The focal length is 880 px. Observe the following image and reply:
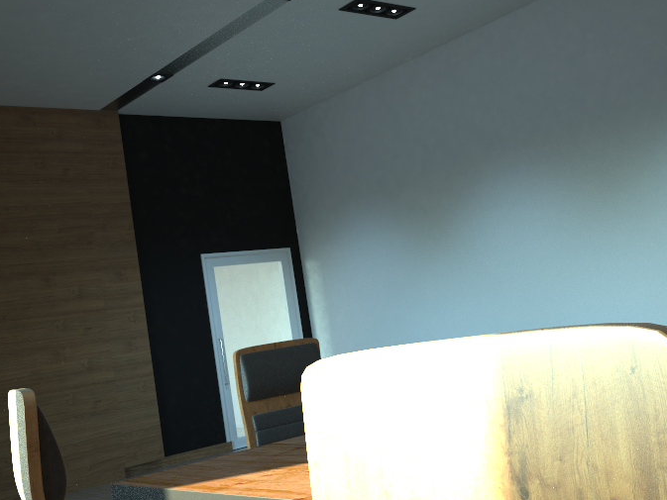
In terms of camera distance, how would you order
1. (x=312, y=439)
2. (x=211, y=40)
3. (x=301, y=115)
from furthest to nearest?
1. (x=301, y=115)
2. (x=211, y=40)
3. (x=312, y=439)

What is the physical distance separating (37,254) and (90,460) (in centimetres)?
203

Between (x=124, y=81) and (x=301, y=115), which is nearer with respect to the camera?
(x=124, y=81)

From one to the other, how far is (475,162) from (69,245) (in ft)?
13.2

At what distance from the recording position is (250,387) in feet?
11.1

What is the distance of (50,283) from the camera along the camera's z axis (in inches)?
338

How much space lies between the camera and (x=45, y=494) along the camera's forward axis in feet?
4.60

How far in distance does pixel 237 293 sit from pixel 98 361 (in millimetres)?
1835

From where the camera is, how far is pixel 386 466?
0.73 meters

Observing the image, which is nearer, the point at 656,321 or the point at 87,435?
the point at 656,321

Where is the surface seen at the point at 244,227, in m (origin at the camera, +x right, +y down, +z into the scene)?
(-1.02, -0.26, 10.16)

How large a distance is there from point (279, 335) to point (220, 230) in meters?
1.40

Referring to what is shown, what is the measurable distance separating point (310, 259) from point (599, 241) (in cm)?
403

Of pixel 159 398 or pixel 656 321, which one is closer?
pixel 656 321

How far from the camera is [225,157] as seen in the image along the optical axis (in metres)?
10.2

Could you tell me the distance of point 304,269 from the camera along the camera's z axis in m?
10.5

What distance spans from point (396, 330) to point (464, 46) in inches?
119

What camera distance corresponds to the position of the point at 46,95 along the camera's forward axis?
8463 millimetres

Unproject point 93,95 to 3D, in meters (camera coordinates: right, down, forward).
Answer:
(-2.31, -1.49, 8.67)

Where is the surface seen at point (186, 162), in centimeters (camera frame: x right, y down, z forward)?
(-161, -96, 984)

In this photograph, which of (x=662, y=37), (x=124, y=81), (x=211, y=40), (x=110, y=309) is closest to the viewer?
(x=662, y=37)

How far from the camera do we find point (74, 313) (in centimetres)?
868

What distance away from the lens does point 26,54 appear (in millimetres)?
7323
